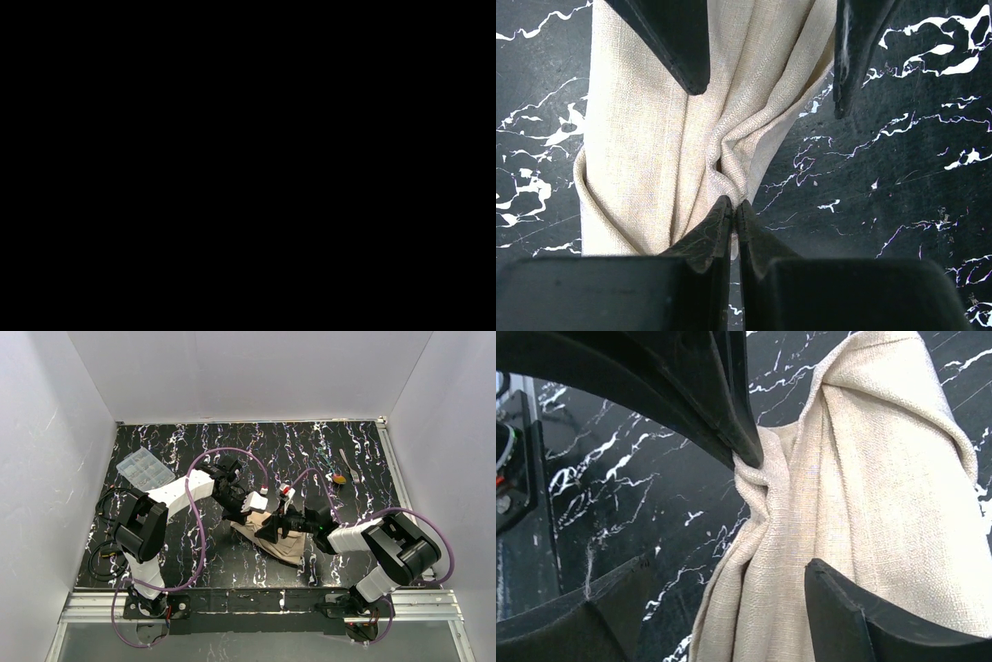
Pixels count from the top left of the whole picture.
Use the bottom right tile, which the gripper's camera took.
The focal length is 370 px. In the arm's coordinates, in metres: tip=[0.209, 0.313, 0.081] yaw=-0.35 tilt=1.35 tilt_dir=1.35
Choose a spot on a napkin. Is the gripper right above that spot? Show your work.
Napkin: at (868, 526)
Where the gripper would land: (739, 573)
Error right in the image ≈ 0.051 m
Error up in the image ≈ 0.025 m
Image right, in the arm's axes = (cos(yaw), sin(yaw)) = (cos(-0.35), sin(-0.35)) = (0.939, -0.343)
Image up, in the arm's axes = (-sin(yaw), cos(yaw)) = (0.343, 0.939)
Move = error right × image right + error up × image up = 0.051 × (0.939, -0.343) + 0.025 × (0.343, 0.939) = (0.056, 0.006) m
Target = tip + move = (0.209, 0.313) + (0.056, 0.006) = (0.265, 0.319) m
Length of the move = √(0.056² + 0.006²) = 0.056 m
Lined up (within 0.02 m)? 0.056 ≥ 0.02, so no
